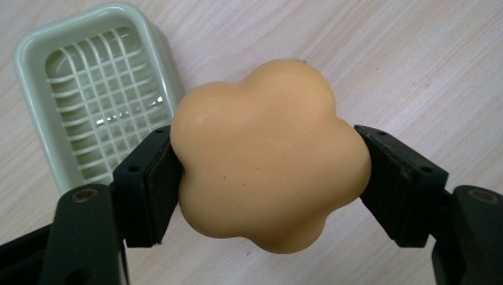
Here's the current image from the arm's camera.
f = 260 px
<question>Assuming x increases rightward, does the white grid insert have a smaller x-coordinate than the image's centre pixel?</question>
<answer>Yes.</answer>
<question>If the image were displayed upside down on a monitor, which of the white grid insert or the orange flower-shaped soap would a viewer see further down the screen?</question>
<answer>The white grid insert.</answer>
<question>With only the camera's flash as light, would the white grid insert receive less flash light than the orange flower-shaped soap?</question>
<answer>Yes.</answer>
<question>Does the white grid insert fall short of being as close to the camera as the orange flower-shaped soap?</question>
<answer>Yes.</answer>
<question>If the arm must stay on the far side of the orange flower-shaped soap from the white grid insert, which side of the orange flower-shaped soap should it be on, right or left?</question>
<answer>Right.</answer>
